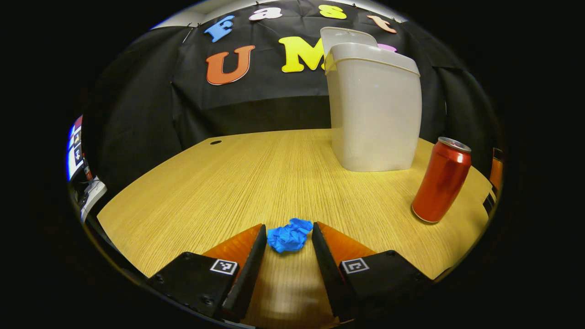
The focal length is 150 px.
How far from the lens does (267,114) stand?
590 millimetres

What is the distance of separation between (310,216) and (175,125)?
831mm

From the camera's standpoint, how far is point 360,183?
21.9 centimetres

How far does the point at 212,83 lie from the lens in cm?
52.8

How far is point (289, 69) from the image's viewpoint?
19.91 inches

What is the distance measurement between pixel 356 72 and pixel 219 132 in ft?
2.17

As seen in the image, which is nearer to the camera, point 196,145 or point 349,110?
point 349,110

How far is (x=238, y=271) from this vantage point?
2.48 inches

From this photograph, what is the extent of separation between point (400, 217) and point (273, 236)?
158 millimetres

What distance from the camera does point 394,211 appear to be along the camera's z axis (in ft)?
0.49

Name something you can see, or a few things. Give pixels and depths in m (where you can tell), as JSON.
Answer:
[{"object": "red pop can", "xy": [442, 180]}, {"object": "crumpled blue paper", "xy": [289, 235], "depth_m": 0.123}, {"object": "white bin", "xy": [374, 109], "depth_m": 0.188}, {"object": "wooden table", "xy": [256, 178], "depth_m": 0.257}]

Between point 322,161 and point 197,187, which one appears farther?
point 322,161

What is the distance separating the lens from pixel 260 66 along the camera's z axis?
50.7 centimetres

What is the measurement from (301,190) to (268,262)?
12.9 centimetres

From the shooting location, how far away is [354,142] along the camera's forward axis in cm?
22.7

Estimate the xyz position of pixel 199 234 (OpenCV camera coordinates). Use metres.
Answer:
(-0.111, 0.093, 0.134)

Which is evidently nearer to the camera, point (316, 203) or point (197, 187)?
point (316, 203)

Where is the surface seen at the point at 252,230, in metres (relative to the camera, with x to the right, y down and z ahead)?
(-0.038, 0.070, 0.127)
